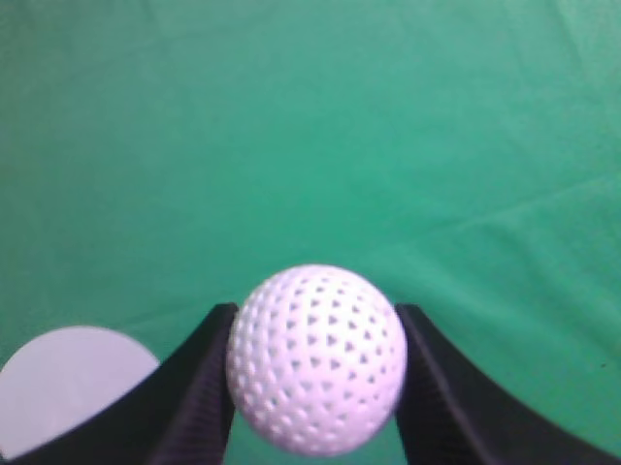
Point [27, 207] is 0 mm above the table.
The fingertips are 172 mm off the table.
